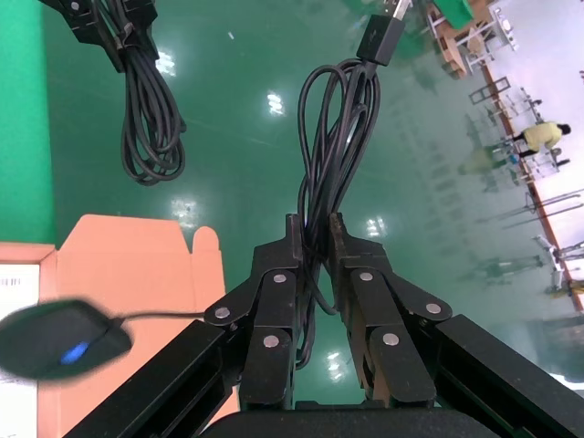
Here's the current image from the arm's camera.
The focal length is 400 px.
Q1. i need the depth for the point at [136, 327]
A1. Approx. 49.2cm.

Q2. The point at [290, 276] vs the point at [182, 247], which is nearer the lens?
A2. The point at [290, 276].

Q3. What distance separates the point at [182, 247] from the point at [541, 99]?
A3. Approx. 421.0cm.

